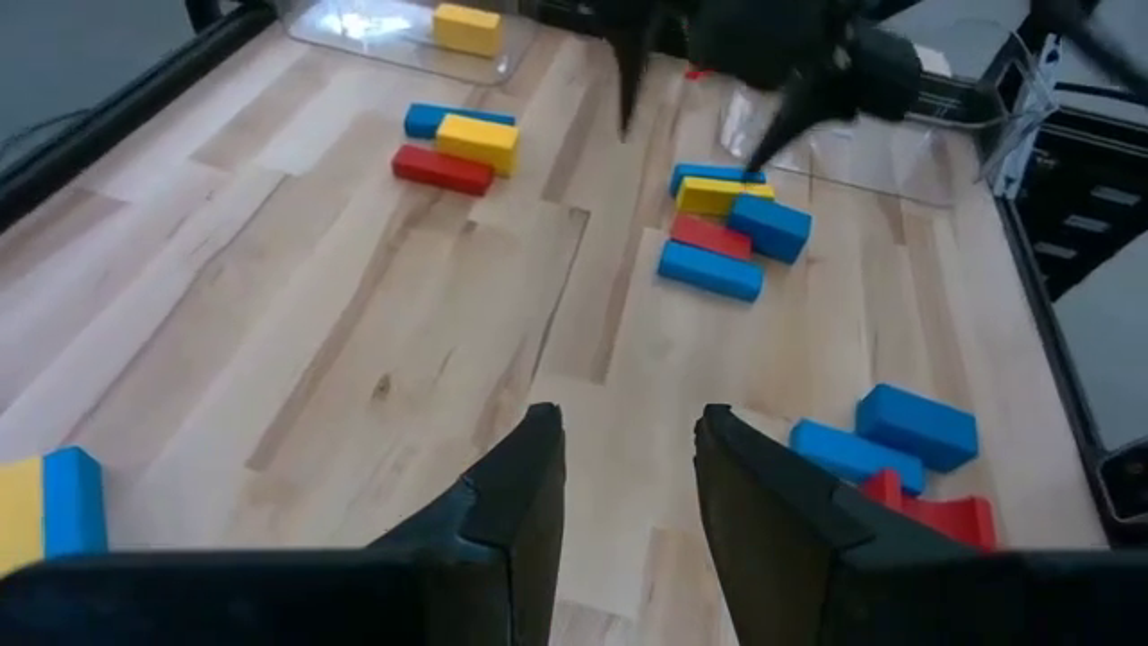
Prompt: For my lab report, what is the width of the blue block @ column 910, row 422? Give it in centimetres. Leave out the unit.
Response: 3.4

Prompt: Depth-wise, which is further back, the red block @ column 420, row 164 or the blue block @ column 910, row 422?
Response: red block

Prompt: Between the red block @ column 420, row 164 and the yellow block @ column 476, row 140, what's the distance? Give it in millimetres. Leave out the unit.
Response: 47

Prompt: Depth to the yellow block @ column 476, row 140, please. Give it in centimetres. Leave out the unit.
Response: 45.4

